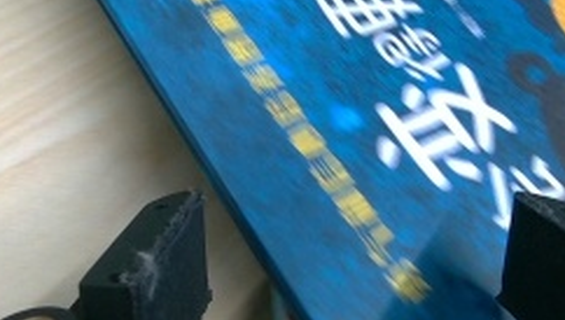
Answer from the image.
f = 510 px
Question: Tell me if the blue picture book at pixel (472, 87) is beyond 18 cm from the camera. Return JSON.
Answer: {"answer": false}

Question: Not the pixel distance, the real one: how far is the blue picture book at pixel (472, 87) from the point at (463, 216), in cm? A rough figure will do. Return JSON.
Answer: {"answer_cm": 5}

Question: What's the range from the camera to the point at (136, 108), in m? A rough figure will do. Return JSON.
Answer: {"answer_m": 0.15}

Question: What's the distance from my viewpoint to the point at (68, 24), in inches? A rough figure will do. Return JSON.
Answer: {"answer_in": 6}

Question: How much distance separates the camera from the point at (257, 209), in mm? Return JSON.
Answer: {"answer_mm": 95}

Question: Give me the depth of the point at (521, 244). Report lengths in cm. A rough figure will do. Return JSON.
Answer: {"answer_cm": 9}

